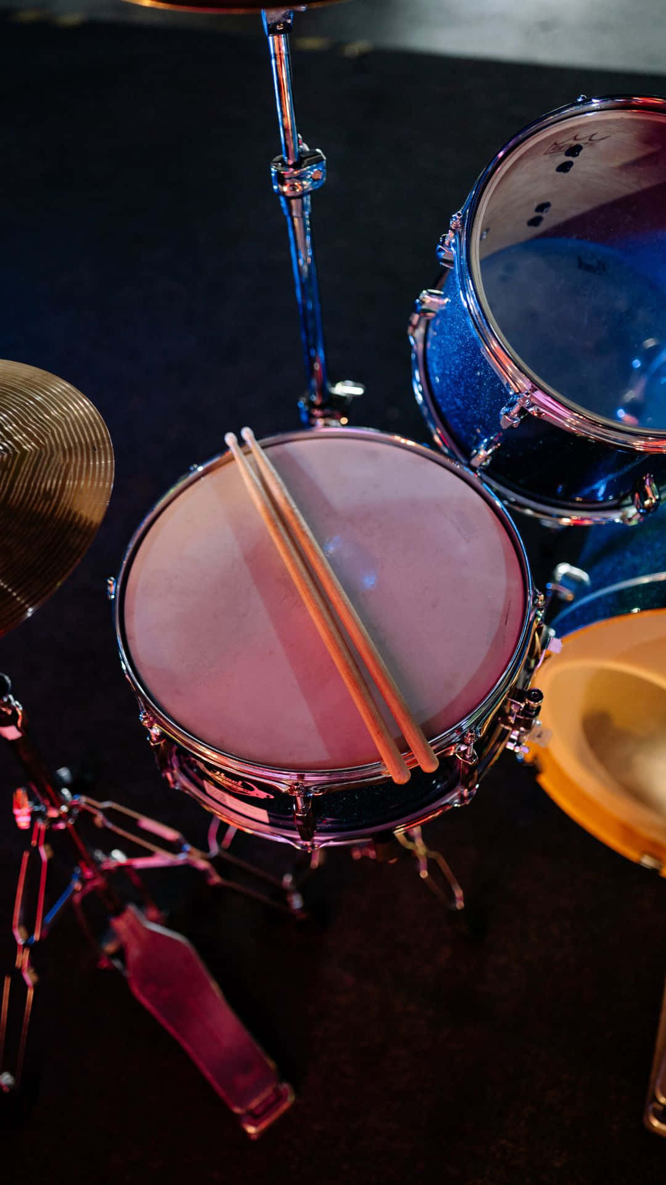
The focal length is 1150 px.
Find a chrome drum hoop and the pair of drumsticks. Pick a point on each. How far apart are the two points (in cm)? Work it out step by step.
Chrome drum hoop: pixel (327, 775), depth ~ 95.5 cm
Pair of drumsticks: pixel (324, 613), depth ~ 99.8 cm
Gap across the image ~ 13.4 cm
Depth gap = 99.8 - 95.5 = 4.3 cm
Straight-line distance = sqrt(gap across the image**2 + depth gap**2) = sqrt(13.4**2 + 4.3**2) = 14.1 cm
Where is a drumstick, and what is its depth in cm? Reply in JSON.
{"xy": [321, 618], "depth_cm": 99.6}
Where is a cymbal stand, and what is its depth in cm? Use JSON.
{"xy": [298, 215], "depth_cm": 126.6}
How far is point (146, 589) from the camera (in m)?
1.056
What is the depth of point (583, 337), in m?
1.199
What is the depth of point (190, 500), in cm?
110.6
